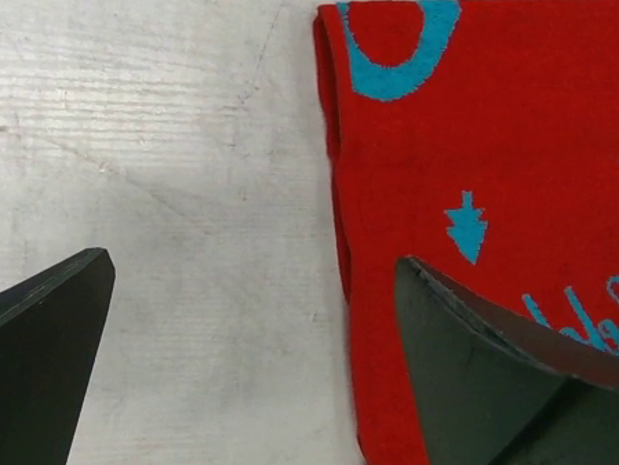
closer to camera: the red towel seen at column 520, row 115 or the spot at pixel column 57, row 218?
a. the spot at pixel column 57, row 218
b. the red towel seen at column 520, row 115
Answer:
a
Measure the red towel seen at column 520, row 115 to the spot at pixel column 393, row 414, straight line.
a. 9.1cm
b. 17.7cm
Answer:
b
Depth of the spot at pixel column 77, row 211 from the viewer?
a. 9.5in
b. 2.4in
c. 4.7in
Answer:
a
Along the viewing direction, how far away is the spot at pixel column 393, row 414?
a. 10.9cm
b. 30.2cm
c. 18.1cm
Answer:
b
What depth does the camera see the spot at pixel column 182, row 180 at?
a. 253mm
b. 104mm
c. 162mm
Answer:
a
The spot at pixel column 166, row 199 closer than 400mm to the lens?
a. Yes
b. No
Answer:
a
